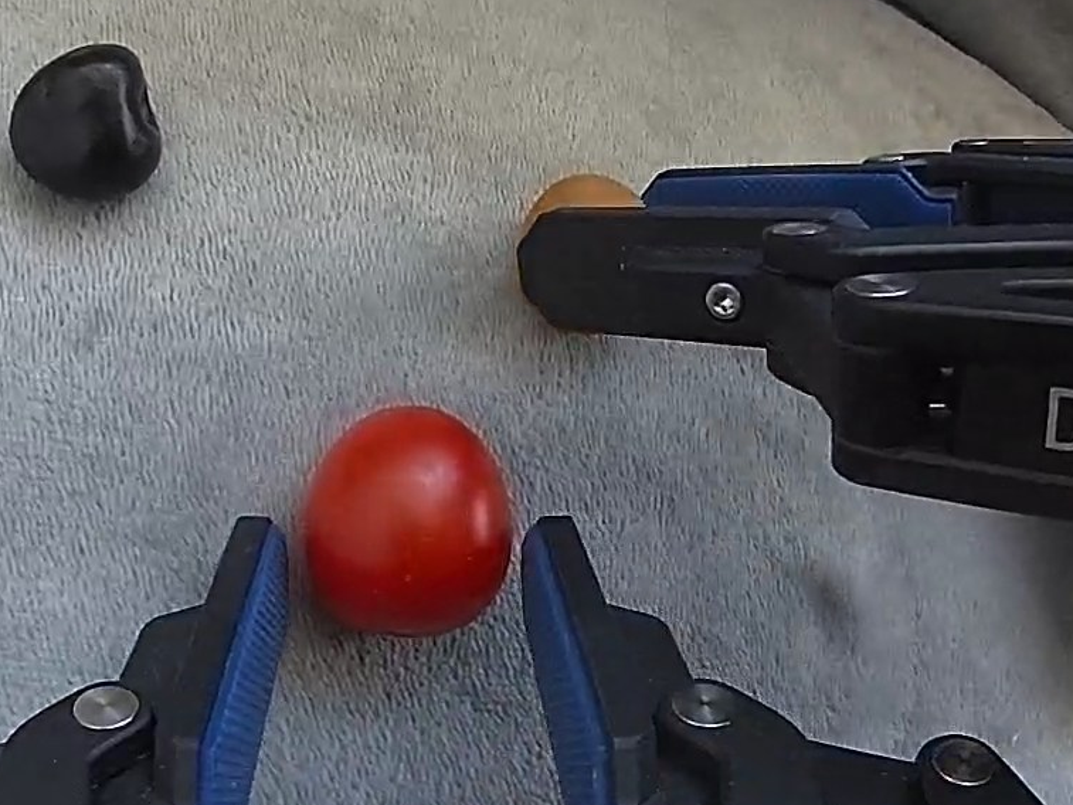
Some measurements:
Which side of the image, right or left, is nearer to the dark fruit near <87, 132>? left
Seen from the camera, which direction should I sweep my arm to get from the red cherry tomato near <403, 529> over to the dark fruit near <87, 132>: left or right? left
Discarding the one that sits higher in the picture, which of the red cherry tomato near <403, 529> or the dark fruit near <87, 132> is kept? the red cherry tomato
